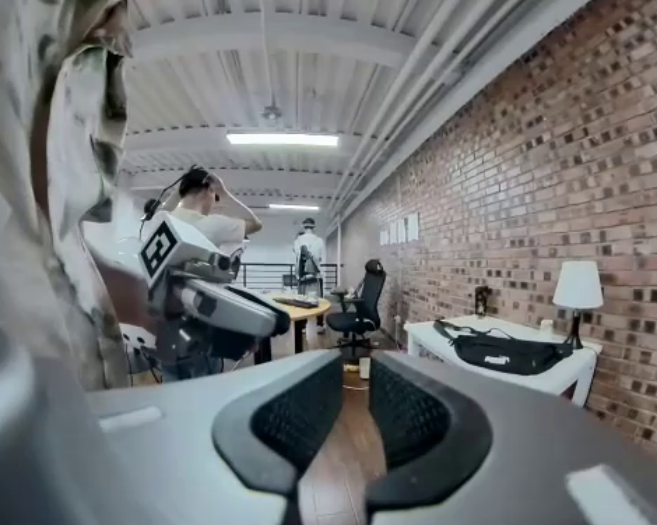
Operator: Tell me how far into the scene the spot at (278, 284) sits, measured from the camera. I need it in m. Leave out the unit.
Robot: 4.80
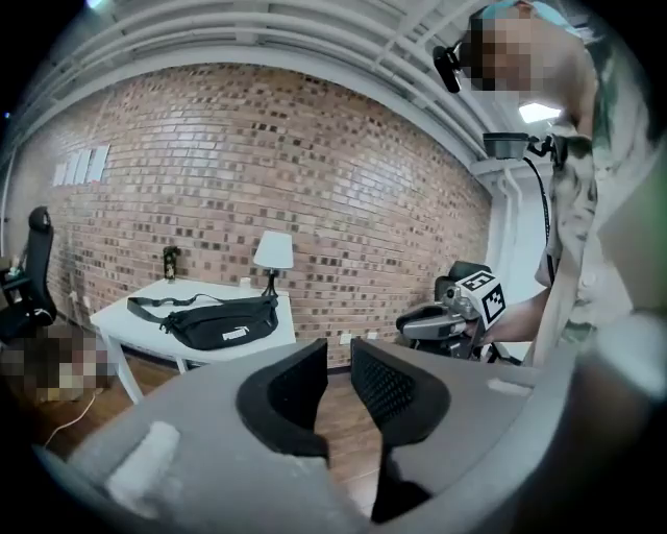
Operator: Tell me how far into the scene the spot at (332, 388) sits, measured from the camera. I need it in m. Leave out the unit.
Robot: 1.12
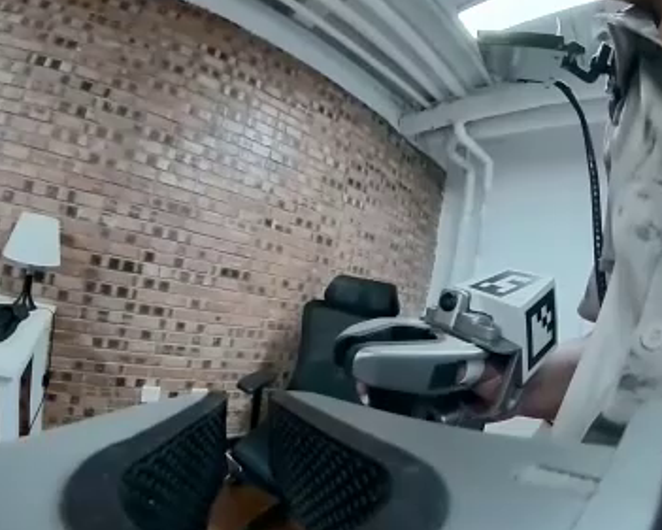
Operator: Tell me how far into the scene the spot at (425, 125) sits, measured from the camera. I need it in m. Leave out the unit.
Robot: 2.04
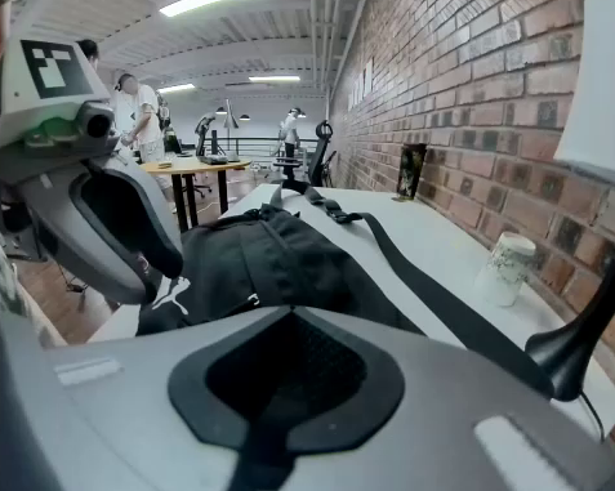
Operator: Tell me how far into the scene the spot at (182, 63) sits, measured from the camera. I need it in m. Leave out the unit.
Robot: 2.57
